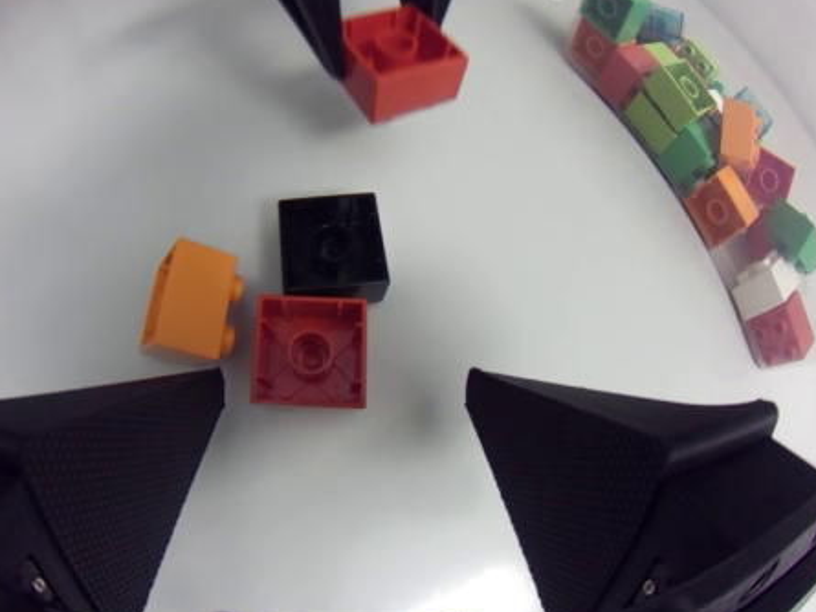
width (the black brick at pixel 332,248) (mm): 32
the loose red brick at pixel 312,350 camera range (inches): 5
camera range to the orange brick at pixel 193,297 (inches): 4
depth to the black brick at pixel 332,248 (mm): 130
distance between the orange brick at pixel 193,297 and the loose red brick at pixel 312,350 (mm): 37
